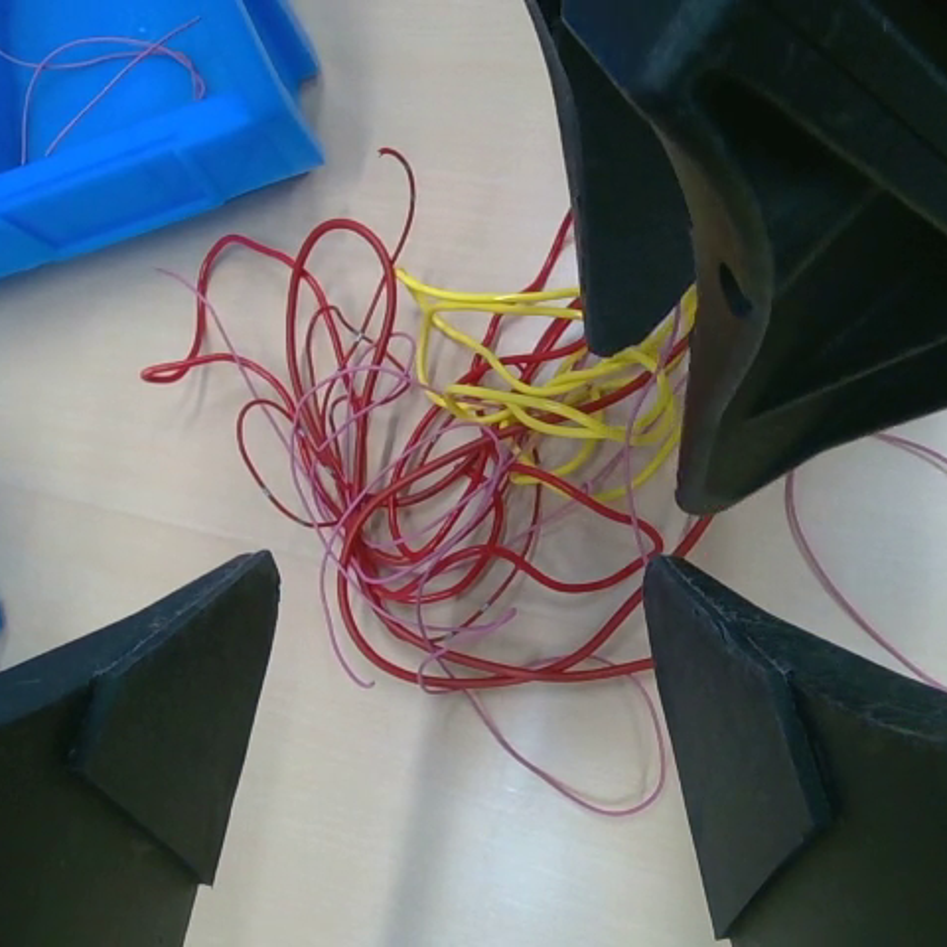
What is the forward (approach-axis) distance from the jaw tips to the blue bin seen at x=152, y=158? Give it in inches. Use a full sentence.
In the pointing direction, the distance still to close between the jaws and the blue bin seen at x=152, y=158 is 6.5 in.
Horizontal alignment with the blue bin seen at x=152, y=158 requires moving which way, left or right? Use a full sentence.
To line up with the blue bin seen at x=152, y=158, the gripper must shift left.
